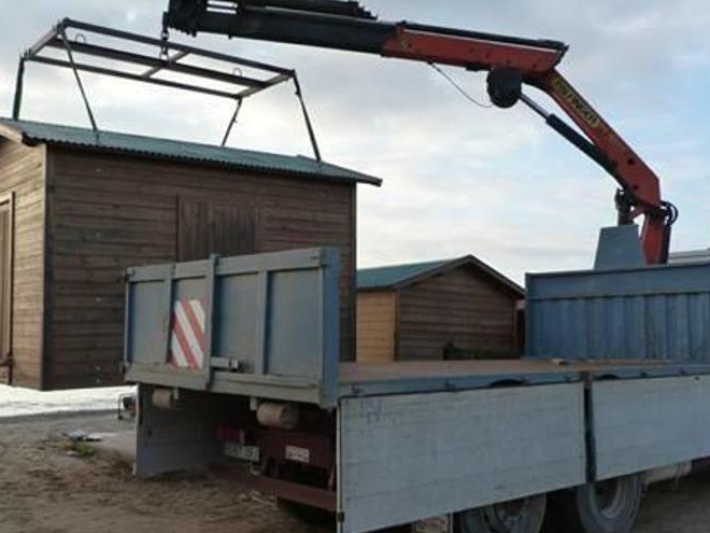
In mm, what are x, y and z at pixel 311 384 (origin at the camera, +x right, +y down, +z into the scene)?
(-259, 702, 5053)

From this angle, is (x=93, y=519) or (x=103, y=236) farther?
(x=103, y=236)

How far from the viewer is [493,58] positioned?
11428 mm

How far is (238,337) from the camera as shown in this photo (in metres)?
5.79

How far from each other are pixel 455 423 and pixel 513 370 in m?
1.41

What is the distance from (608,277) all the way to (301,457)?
5.35m

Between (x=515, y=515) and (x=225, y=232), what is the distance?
6667 mm

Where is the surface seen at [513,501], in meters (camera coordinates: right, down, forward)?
(1.20, 1.78, 6.51)

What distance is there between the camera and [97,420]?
16.4 m

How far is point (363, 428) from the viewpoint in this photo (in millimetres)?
5175

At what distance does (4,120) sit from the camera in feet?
37.8

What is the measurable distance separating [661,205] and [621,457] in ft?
18.6

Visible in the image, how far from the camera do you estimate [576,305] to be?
10246mm

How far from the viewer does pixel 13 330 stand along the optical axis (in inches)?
437

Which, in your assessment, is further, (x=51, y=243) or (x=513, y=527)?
(x=51, y=243)

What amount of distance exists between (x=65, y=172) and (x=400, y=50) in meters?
4.45

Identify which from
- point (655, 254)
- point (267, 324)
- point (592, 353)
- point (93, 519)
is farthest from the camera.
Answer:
point (655, 254)

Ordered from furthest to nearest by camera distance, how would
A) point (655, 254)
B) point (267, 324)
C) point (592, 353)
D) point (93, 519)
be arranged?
point (655, 254)
point (592, 353)
point (93, 519)
point (267, 324)

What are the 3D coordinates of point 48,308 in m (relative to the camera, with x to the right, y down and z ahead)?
(-3.69, 0.51, 10.19)

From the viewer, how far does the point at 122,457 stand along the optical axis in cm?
1140

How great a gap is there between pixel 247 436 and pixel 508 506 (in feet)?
6.72

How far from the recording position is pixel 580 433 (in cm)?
689

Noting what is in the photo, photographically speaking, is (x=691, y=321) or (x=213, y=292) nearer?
(x=213, y=292)
